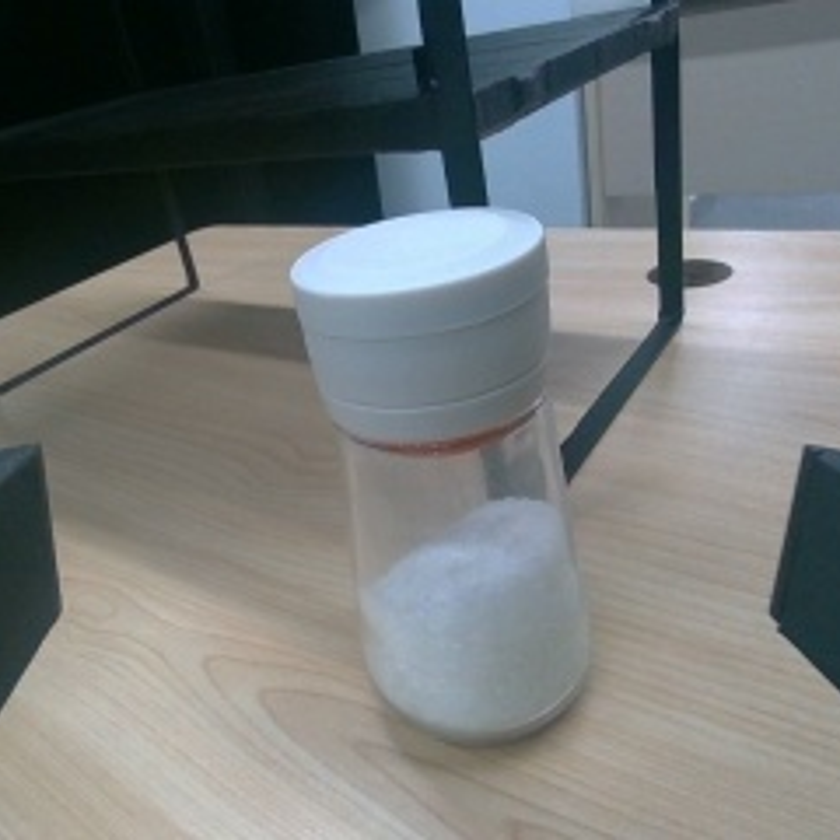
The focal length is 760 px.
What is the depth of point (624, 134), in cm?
150.3
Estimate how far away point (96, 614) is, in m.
0.299
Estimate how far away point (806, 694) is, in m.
0.208
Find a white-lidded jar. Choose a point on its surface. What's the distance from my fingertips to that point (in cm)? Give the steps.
Where the fingertips would meet: at (405, 464), depth ≈ 11.2 cm
White-lidded jar: at (421, 288), depth ≈ 15.0 cm
Ahead = object depth − fingertip depth = 15.0 − 11.2 = 3.8 cm
Right of the fingertips ≈ 0.6 cm
Down from the fingertips ≈ -3.2 cm
Distance = √(ahead² + right² + down²) = √(3.8² + 0.6² + (-3.2)²) = 5.0 cm
